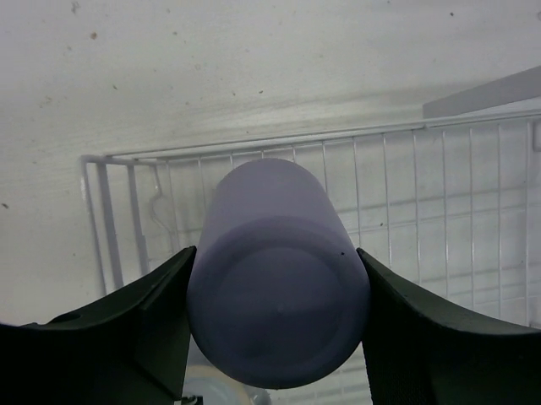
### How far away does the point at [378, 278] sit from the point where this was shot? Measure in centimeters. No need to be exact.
11 cm

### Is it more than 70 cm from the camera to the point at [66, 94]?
No

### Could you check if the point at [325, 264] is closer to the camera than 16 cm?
Yes

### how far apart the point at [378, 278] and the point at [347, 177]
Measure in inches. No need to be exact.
9 in

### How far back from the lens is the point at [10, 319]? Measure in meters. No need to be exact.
0.32 m

